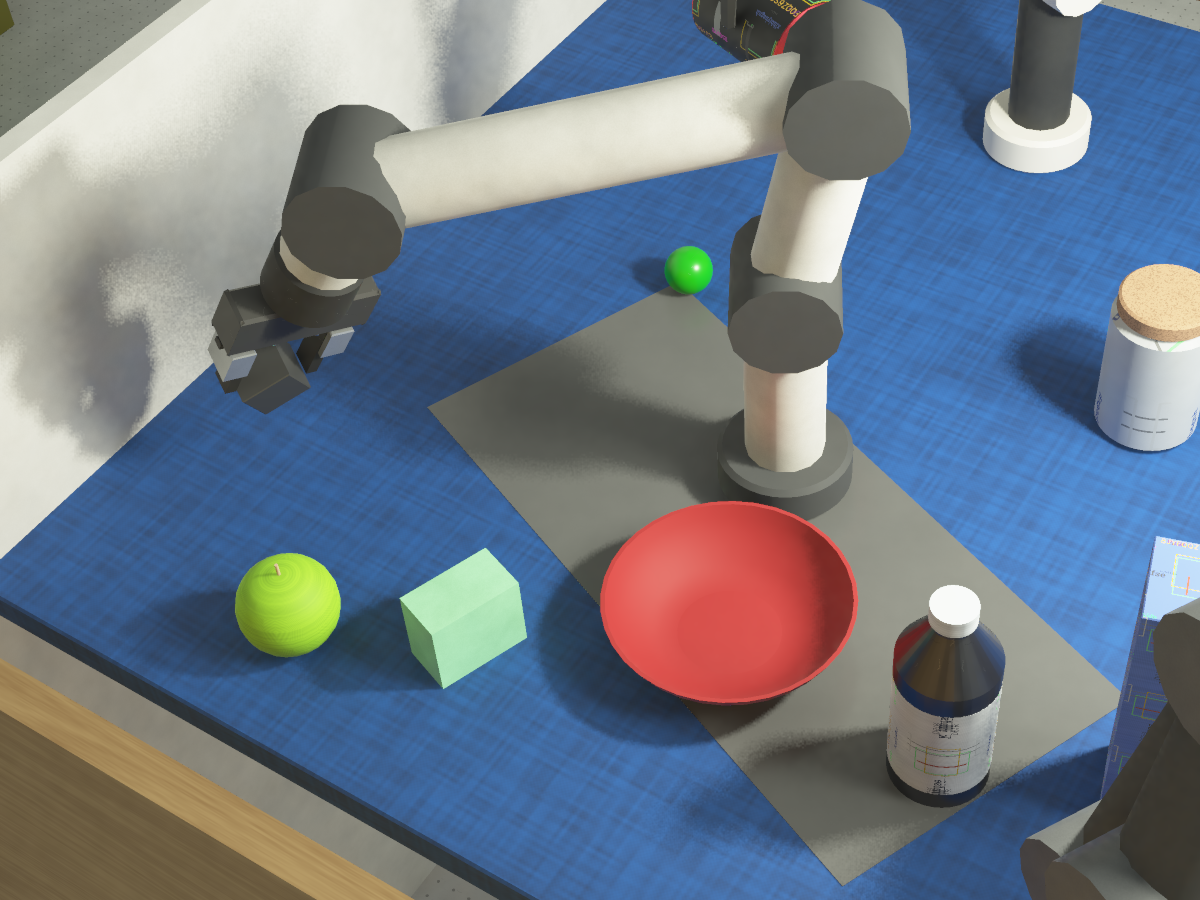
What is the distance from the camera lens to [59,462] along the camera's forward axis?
4.795ft

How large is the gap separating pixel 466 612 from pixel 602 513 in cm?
17.4

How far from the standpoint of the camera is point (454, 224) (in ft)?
5.502

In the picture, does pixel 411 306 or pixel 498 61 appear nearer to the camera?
pixel 411 306

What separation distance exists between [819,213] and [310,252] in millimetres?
324

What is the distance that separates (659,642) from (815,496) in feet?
0.534

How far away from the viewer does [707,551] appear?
138.2 cm

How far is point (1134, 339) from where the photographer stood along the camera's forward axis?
1.368m

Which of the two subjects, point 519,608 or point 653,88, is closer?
point 653,88

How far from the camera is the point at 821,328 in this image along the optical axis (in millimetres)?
1280

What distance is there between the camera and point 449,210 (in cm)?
121.0

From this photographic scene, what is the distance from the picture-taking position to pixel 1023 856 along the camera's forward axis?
3.292ft

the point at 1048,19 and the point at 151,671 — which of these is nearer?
the point at 151,671

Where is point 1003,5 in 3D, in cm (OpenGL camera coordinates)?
(38.8, 42.7, -184.6)

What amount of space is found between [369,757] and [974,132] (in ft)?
2.656

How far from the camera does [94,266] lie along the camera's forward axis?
141.4 cm

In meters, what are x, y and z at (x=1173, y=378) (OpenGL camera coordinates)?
(0.411, 0.051, -1.378)
